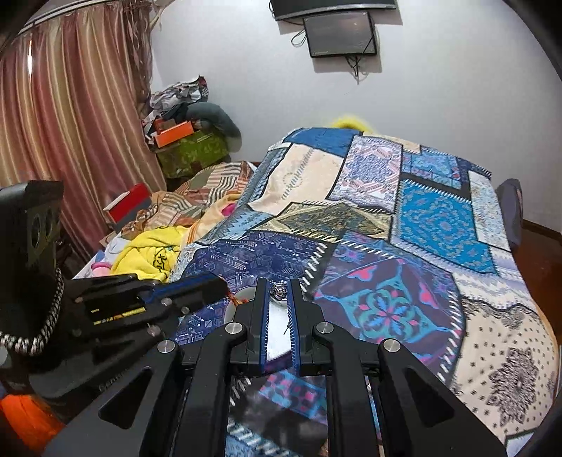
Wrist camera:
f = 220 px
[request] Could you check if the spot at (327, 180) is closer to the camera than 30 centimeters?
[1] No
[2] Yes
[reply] [1]
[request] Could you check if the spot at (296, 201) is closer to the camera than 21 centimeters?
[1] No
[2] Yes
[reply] [1]
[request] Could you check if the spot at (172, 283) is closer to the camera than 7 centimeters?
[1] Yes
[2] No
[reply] [2]
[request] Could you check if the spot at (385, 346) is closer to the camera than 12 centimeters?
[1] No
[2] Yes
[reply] [2]
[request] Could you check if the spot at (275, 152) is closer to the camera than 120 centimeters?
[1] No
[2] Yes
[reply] [2]
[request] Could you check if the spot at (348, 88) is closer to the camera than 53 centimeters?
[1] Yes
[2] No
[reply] [2]
